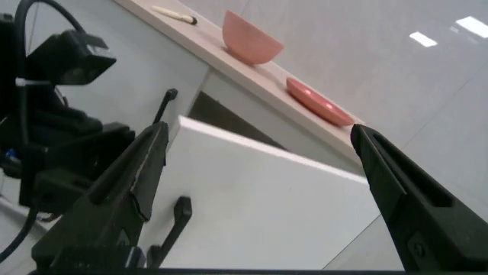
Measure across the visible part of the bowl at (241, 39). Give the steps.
Actual size ≈ 12.5 cm
Edge pixels: (222, 27), (272, 59)
Apparent size = √((272 - 222)² + (59 - 27)²) = 59 px
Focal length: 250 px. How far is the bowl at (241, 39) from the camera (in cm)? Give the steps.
Depth = focal length × actual size / apparent size = 250 × 12.5 / 59 = 53.0 cm
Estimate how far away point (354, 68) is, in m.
0.907
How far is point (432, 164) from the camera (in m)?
0.912
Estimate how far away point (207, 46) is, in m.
0.448
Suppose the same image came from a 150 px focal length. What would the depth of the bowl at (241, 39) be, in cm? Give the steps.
Depth = focal length × actual size / apparent size = 150 × 12.5 / 59 = 31.8 cm
